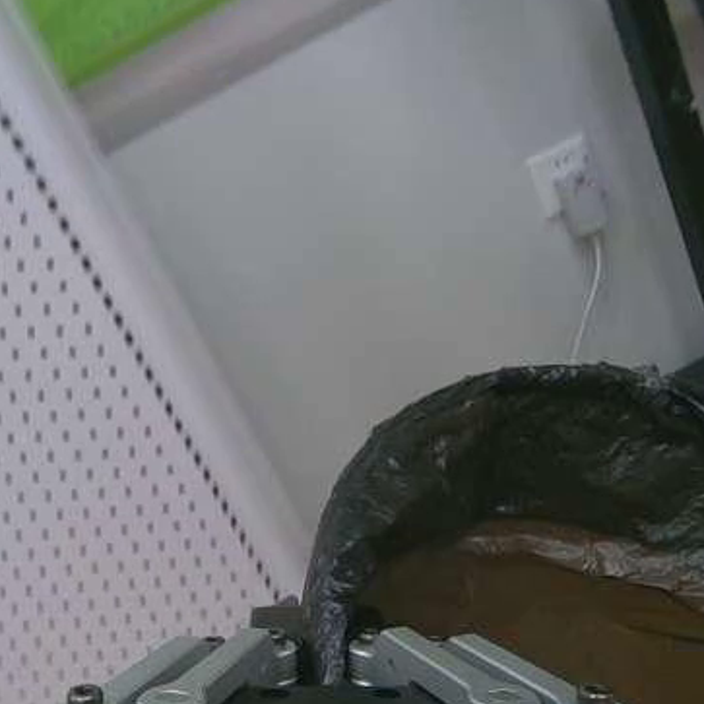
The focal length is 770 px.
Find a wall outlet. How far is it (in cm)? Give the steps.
Pixel: (567, 158)
Edge pixels: (534, 187), (592, 166)
Size in the image = sqrt((592 - 534)**2 + (187 - 166)**2) = 62 px
True size ~ 7.6 cm
Depth = focal length * true size / size in the image = 770 * 7.6 / 62 = 94.4 cm
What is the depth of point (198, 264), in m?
1.01
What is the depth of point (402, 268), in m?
1.03
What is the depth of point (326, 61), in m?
0.95
